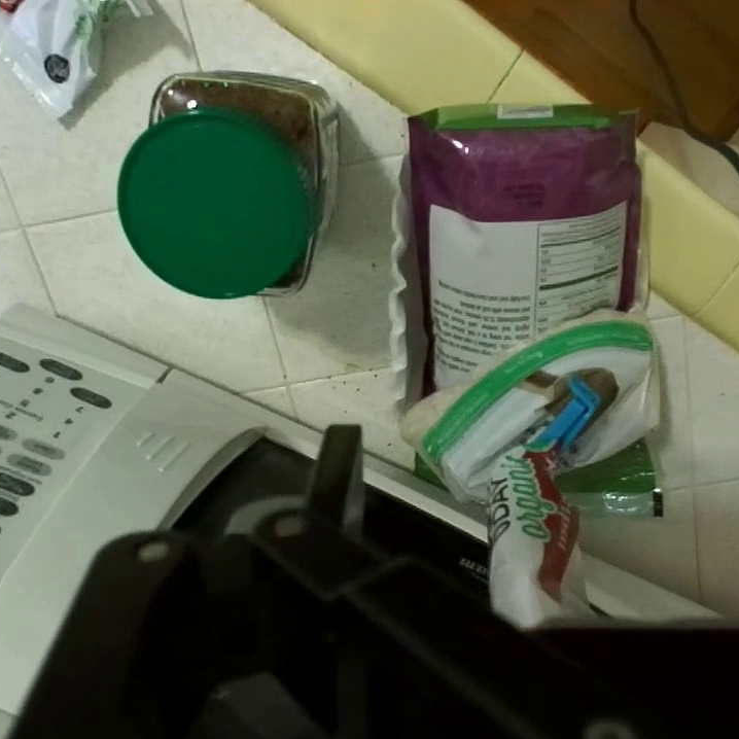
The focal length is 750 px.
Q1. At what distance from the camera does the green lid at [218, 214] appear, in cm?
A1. ~26.5 centimetres

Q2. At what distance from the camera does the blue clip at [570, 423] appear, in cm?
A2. ~31.5 centimetres

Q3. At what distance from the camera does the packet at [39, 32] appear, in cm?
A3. ~34.3 centimetres

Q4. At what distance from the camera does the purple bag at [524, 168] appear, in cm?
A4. ~31.3 centimetres

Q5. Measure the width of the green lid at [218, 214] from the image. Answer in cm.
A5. ~6.6 centimetres

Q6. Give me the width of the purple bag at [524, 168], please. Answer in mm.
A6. ~104 millimetres

